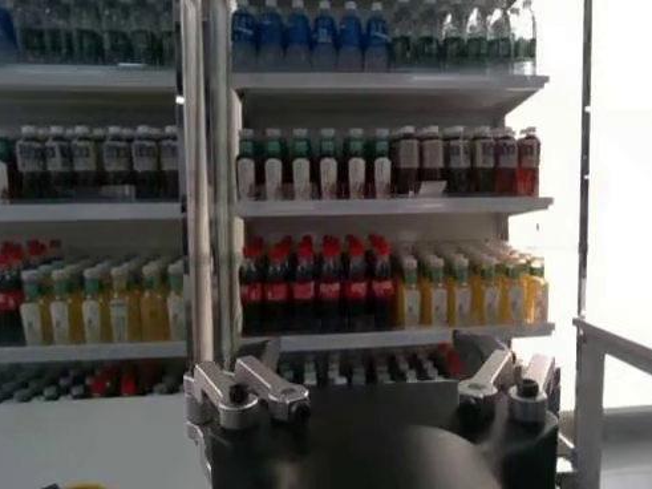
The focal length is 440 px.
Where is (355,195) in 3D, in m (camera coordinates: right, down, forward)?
(0.081, -0.132, 1.201)

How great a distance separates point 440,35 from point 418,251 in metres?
0.614

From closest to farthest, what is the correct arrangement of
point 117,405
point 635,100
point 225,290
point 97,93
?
point 117,405 < point 225,290 < point 97,93 < point 635,100

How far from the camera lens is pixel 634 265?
69.80 inches

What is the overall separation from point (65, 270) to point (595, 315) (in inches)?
52.96

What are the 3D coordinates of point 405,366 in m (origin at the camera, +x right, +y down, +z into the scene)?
(0.239, 0.362, 1.297)

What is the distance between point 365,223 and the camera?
150.4cm

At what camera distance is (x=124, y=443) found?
0.535 metres

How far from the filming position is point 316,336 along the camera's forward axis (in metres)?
1.159

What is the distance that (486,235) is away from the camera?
1536 millimetres

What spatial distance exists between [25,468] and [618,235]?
79.14 inches

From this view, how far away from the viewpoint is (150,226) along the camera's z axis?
4.914ft

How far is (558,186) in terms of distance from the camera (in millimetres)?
1499

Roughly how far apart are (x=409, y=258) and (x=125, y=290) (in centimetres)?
76.1

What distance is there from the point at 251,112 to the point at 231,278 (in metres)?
0.575

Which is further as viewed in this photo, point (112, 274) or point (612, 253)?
point (612, 253)

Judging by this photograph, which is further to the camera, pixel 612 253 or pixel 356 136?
pixel 612 253

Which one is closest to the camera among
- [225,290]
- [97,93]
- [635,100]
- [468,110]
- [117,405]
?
[117,405]

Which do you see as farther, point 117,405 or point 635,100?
point 635,100

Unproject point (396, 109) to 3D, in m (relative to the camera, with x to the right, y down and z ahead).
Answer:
(0.232, -0.440, 1.431)

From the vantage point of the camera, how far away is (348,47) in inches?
47.82

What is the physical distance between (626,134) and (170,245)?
1811 millimetres

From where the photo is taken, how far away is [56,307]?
1.165m
